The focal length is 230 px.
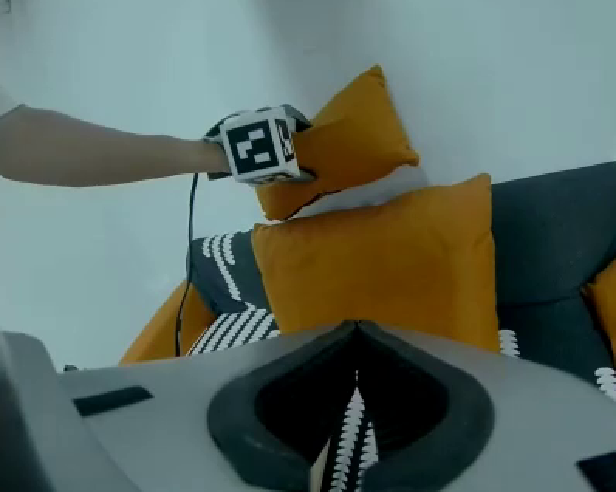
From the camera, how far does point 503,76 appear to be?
0.251 meters

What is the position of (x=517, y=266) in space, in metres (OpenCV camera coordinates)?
(0.442, 0.063, 0.385)

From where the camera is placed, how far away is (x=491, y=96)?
28.4cm

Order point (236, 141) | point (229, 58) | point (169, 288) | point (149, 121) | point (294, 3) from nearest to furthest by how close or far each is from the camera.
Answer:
point (236, 141) → point (294, 3) → point (229, 58) → point (149, 121) → point (169, 288)

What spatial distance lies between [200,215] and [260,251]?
17.89 inches

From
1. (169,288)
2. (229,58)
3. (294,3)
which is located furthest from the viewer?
(169,288)

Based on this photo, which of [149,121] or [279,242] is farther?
[149,121]

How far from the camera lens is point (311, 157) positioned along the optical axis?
0.388m

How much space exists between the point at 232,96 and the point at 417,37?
0.430 metres

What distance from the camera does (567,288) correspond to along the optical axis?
34.3 cm

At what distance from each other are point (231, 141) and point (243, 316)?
82.1 cm

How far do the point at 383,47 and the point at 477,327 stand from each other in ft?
1.727

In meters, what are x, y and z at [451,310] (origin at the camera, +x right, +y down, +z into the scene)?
(0.232, 0.115, 0.345)

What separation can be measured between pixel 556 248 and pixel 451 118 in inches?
14.09

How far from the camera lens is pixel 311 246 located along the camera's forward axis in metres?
0.463

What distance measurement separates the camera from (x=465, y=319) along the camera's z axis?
13.22 inches

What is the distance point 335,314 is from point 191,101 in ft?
2.133

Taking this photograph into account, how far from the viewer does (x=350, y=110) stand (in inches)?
13.30

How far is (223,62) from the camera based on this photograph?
1.463 ft

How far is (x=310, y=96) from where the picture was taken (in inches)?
16.88

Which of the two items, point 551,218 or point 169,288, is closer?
point 551,218

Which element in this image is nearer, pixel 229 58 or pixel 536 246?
pixel 536 246

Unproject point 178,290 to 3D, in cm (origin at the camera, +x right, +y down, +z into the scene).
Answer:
(-56.2, 20.0, 100.3)
